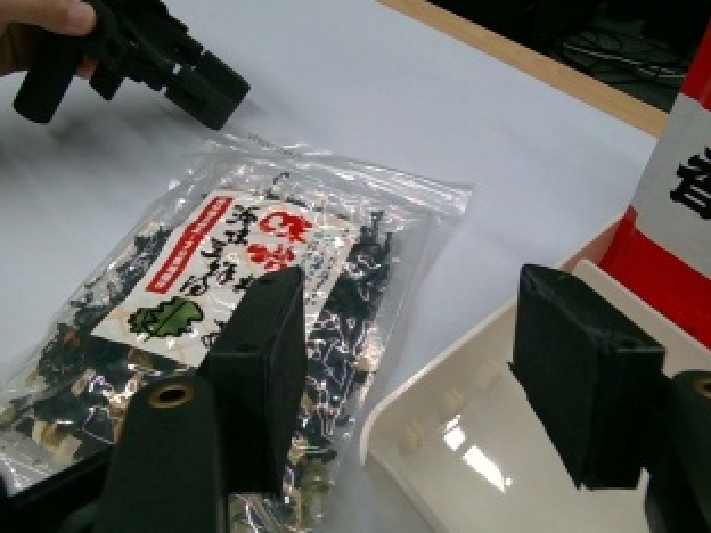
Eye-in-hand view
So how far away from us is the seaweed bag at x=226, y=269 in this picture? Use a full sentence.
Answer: Measured from the camera, the seaweed bag at x=226, y=269 is 26.9 cm away.
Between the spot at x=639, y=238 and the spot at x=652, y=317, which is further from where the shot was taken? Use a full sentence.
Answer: Looking at the spot at x=652, y=317 and the spot at x=639, y=238, the one further back is the spot at x=639, y=238.
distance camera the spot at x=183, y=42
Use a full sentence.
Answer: Along the camera's viewing axis, the spot at x=183, y=42 is 35.1 cm out.
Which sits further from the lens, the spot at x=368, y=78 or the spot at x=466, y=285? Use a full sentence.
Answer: Looking at the spot at x=466, y=285 and the spot at x=368, y=78, the one further back is the spot at x=368, y=78.
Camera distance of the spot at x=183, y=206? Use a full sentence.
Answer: The estimated depth of the spot at x=183, y=206 from the camera is 31.3 cm.
